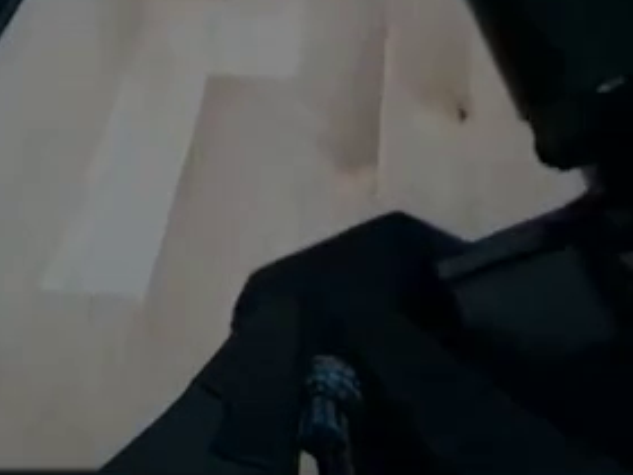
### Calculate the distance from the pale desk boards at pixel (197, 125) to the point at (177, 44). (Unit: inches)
2.5 inches

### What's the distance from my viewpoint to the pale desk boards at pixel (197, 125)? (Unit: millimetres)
342 millimetres

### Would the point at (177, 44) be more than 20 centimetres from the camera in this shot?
yes

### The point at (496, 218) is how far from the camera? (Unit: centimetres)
31.7 centimetres

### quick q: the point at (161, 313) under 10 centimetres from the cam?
no

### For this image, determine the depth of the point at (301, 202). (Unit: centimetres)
31.7 centimetres

